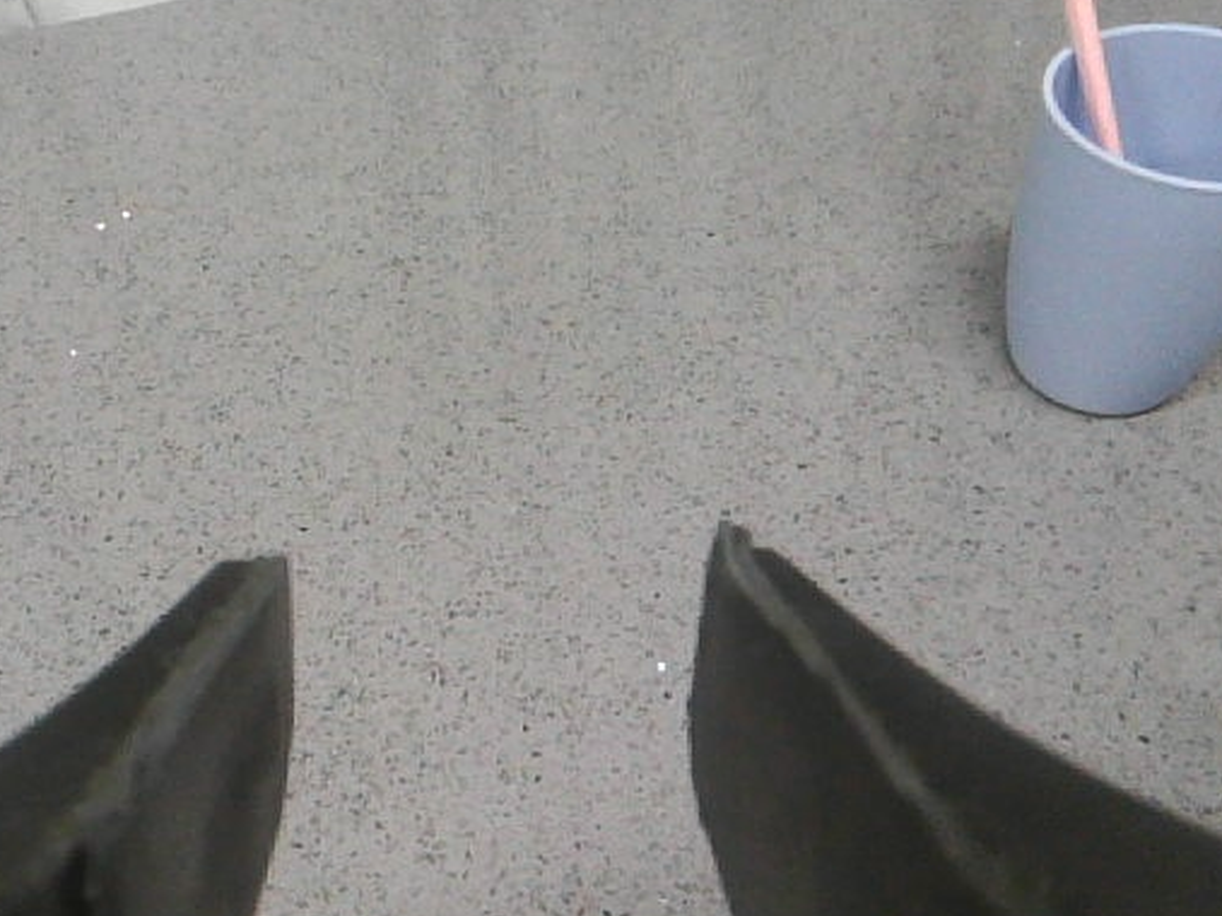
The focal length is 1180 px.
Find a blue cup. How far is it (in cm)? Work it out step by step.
Location: (1129, 288)
Edge pixels: (1130, 27), (1130, 413)
Span in the image = 413 − 27 = 386 px
Real span ≈ 11.9 cm
Distance from the camera = focal length × real span / span in the image = 1180 × 11.9 / 386 = 36.4 cm
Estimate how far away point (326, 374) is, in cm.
43.1
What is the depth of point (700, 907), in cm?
29.5
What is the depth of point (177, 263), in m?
0.48
